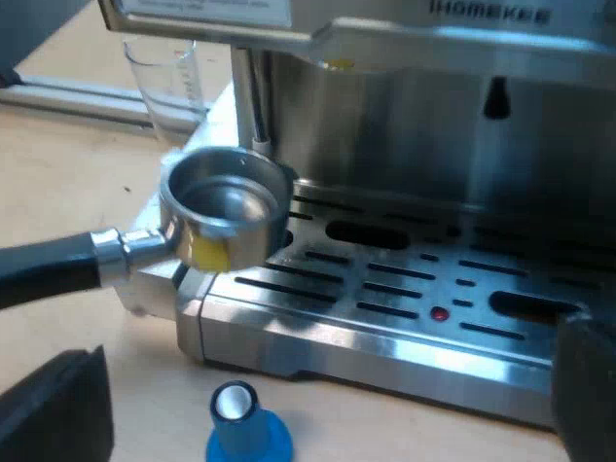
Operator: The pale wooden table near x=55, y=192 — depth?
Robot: I'd say 51.8 centimeters.
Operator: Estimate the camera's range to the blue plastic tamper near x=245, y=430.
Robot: I'd estimate 29.6 centimeters.
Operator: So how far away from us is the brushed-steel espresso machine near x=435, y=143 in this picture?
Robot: Its depth is about 37.5 centimeters.
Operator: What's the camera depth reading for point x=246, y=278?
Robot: Close to 36.9 centimeters.
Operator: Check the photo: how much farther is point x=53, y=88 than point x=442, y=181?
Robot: I'd say 18.5 centimeters.
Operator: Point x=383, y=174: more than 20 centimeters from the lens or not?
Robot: Yes.
